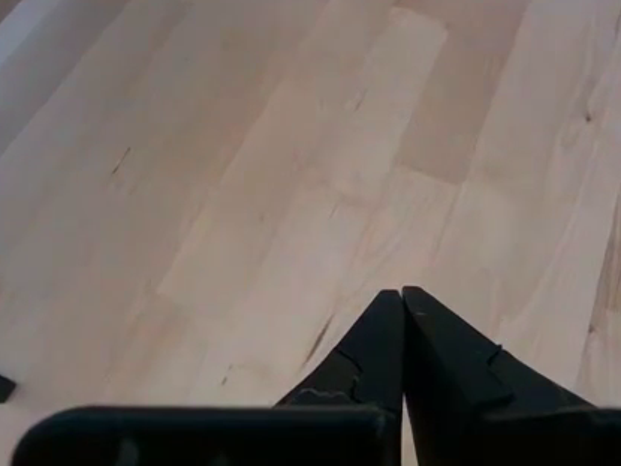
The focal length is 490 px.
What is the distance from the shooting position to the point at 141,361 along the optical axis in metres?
0.268

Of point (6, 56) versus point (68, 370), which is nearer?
point (68, 370)

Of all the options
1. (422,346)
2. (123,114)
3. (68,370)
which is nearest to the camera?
(422,346)

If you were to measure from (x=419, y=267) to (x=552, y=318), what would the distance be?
0.081 meters

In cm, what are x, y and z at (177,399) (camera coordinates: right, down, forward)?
(-6.9, 8.7, 25.9)

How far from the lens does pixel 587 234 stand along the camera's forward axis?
0.290 m

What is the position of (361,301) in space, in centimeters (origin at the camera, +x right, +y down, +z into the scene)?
(3.0, 3.9, 27.7)

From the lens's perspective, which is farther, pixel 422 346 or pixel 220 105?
pixel 220 105

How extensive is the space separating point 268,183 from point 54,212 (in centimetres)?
13.1

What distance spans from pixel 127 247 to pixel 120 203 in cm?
3.1

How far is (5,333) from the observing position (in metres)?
0.277

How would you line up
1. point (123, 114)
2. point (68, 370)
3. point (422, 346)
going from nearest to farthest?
point (422, 346) → point (68, 370) → point (123, 114)

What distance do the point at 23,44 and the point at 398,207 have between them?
0.295 metres

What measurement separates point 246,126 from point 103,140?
9.3 centimetres

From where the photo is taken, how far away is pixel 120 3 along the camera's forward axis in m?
0.376

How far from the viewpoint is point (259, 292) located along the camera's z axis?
281mm

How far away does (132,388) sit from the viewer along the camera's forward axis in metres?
0.262

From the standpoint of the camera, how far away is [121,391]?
0.262m

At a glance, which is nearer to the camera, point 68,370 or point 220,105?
point 68,370

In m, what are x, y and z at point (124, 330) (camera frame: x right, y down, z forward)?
(-0.102, 0.054, 0.275)

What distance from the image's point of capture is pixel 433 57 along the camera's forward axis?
0.350m

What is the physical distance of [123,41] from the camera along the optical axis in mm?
361

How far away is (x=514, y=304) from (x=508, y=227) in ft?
0.163
